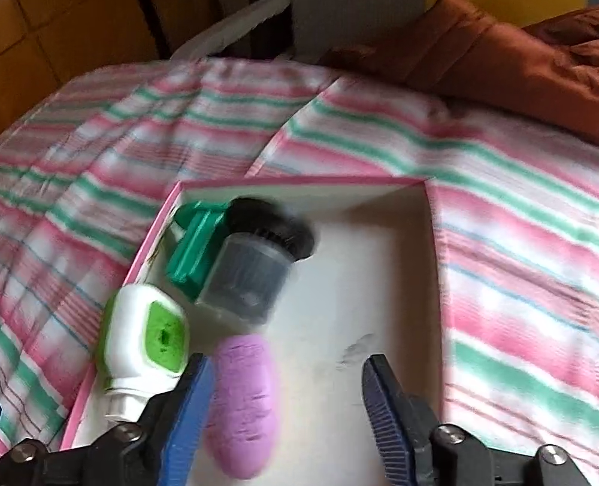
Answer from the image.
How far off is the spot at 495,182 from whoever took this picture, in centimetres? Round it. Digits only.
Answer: 26
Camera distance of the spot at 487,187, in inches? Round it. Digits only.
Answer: 10
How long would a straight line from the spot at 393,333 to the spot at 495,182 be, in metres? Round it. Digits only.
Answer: 0.16
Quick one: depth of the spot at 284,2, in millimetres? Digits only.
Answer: 846
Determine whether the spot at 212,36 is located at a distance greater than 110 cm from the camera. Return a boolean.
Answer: False
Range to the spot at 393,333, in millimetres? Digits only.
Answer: 195
